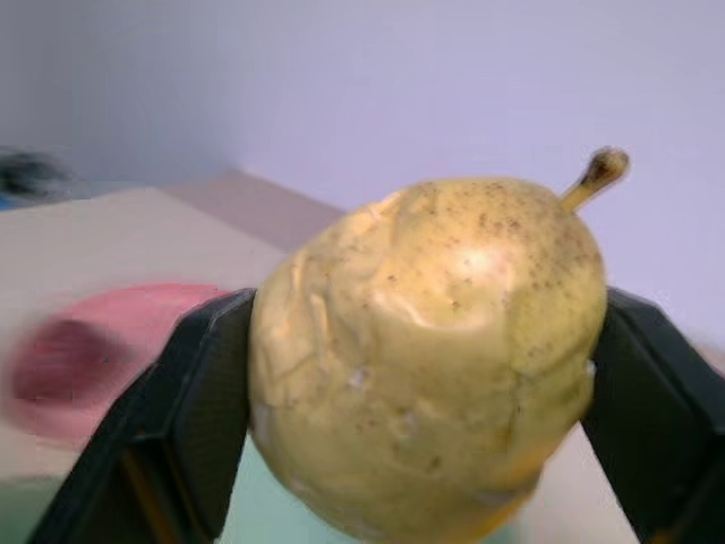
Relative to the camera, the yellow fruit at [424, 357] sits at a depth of 6.2 cm.
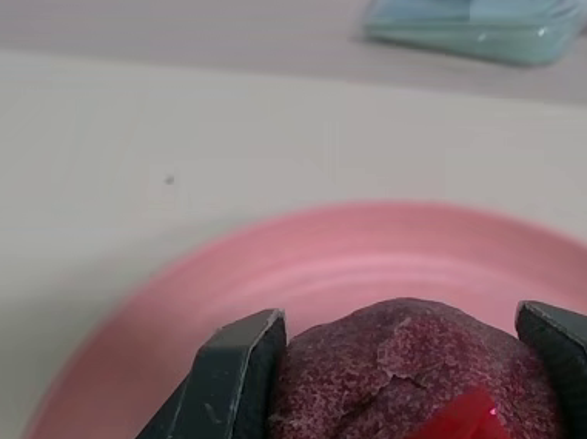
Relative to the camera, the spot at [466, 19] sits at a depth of 34.9 cm.
